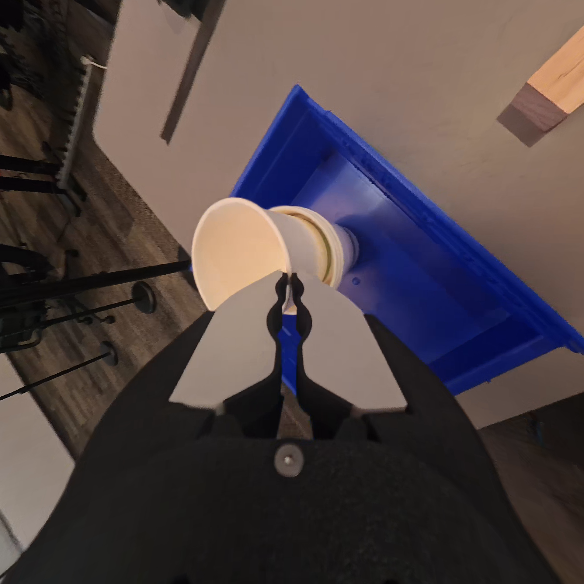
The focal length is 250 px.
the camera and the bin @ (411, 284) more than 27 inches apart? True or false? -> false
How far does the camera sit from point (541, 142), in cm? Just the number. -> 21.0
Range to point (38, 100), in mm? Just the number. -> 1766
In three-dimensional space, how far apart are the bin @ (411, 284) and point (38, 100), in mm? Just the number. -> 2818
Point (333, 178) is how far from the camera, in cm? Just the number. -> 29.1
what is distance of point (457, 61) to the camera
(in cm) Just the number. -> 22.1
